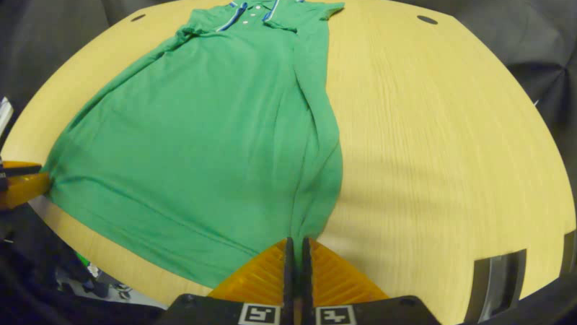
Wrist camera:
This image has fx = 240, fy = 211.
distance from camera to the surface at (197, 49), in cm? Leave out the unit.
28.0
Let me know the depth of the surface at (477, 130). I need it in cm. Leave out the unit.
19.3
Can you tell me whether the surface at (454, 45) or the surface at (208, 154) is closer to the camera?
surface at (208, 154)
